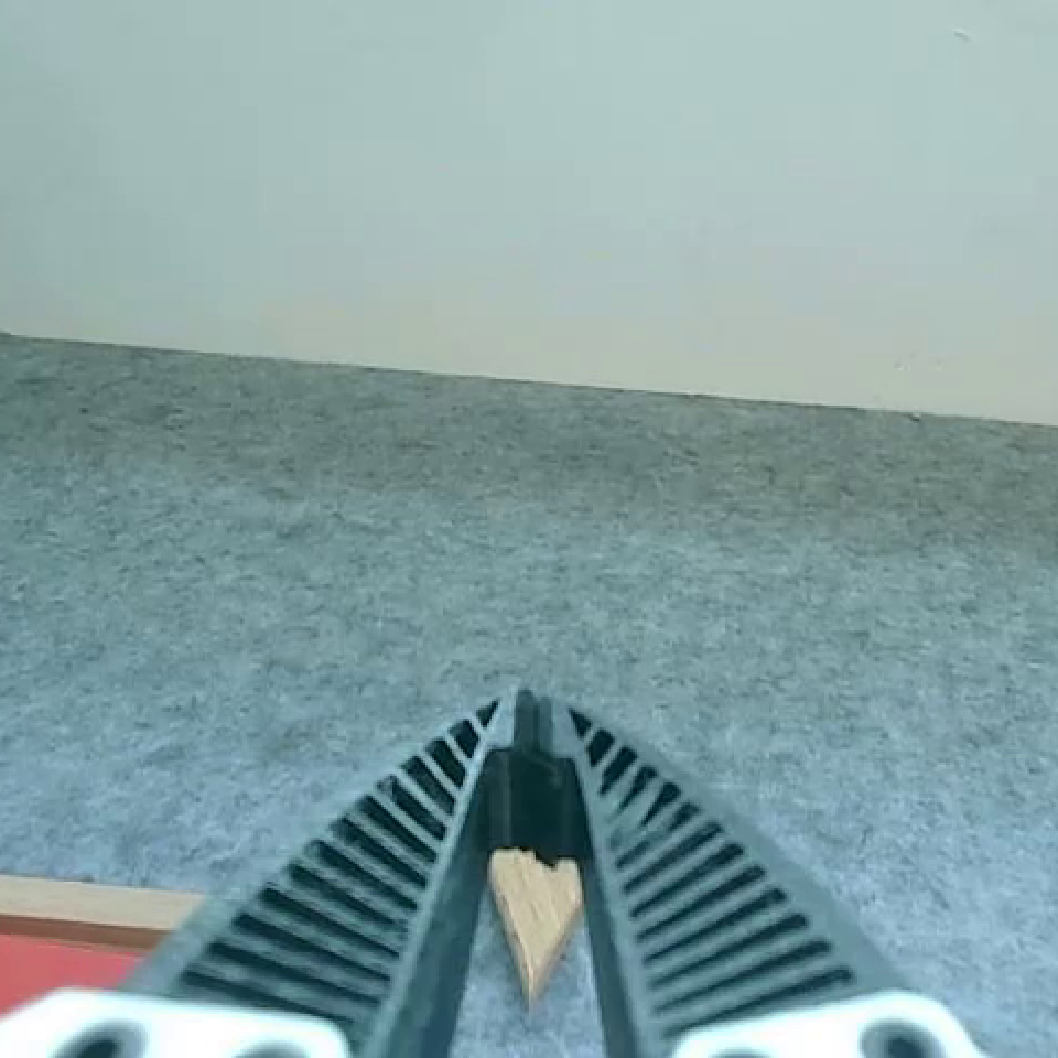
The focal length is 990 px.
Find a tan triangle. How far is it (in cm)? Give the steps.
Pixel: (538, 898)
Opposite edges: (503, 927), (574, 927)
Apparent size = 574 - 503 = 71 px
Real size ≈ 1.6 cm
Distance from the camera = focal length * real size / apparent size = 990 * 1.6 / 71 = 22.3 cm
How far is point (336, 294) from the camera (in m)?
0.45
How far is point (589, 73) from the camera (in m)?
0.39
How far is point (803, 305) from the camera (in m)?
0.43
